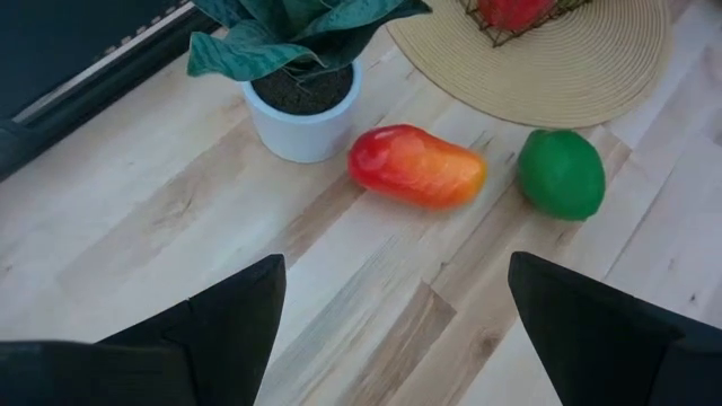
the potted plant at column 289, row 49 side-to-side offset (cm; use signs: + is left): +4.5
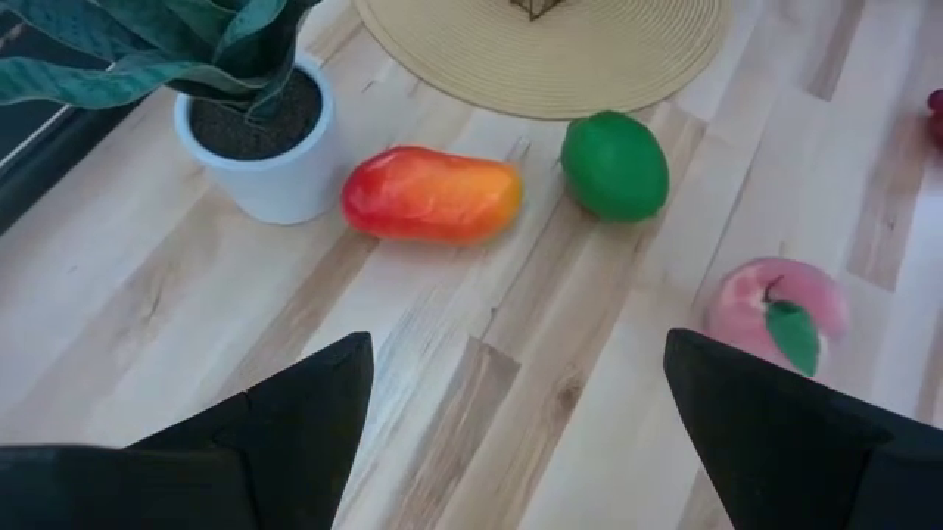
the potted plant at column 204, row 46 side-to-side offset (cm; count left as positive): +14.5
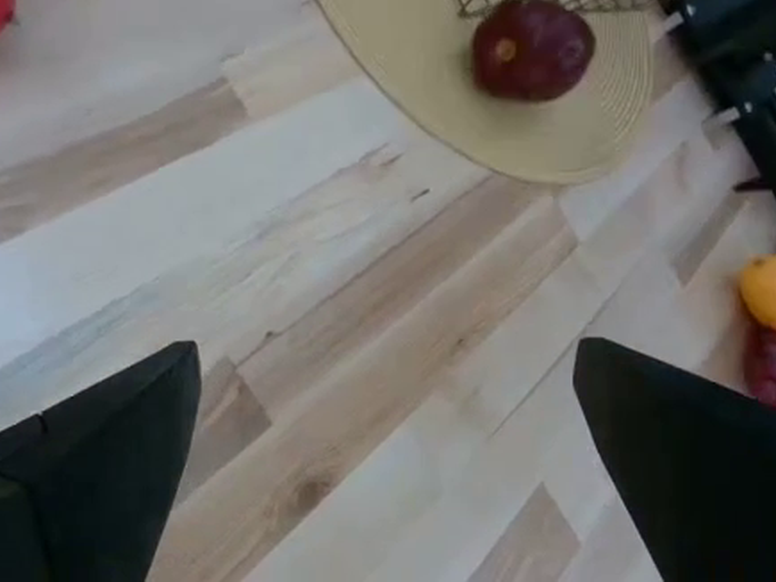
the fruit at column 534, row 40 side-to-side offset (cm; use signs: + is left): -11.6
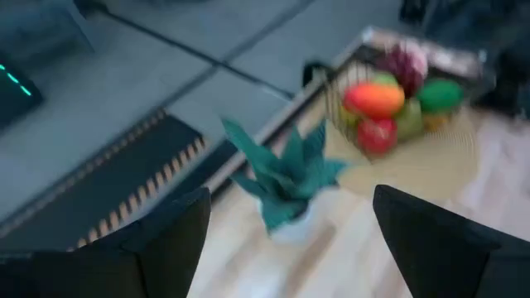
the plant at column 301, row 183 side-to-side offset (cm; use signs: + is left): -3.7
